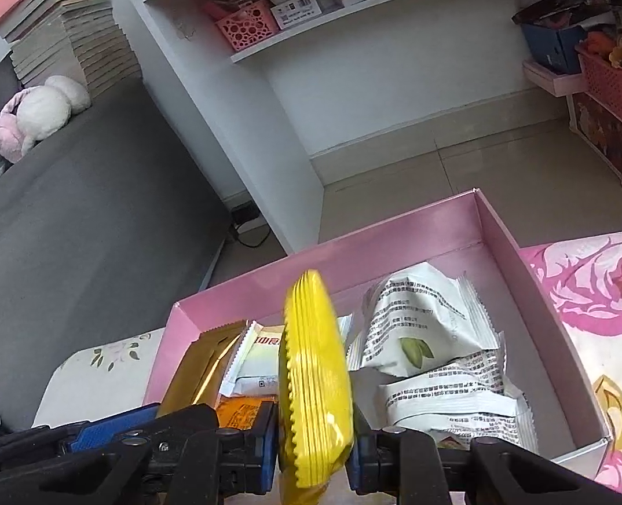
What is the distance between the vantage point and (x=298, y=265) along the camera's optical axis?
1.038 feet

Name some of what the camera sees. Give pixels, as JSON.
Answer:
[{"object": "gold packet", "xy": [204, 369]}, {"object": "yellow snack packet", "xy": [314, 386]}]

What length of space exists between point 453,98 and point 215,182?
2.161 ft

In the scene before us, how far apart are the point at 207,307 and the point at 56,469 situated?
0.27m

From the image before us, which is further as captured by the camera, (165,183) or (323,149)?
(323,149)

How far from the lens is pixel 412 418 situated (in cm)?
17.0

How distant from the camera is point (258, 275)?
32.2 cm

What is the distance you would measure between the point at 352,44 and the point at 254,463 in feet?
3.35

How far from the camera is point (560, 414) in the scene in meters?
0.17

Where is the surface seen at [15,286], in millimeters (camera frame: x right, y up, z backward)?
(-421, -35, -510)

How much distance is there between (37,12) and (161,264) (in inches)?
24.15

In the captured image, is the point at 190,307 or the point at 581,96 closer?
the point at 190,307

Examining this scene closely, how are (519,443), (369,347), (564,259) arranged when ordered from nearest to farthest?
1. (519,443)
2. (369,347)
3. (564,259)

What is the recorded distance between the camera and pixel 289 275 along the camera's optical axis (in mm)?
321

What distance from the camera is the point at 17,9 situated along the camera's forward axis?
62.2cm

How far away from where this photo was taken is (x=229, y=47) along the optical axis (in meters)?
0.82

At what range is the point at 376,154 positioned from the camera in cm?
111.5

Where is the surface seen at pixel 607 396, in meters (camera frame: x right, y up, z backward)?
(0.154, -0.069, -0.175)
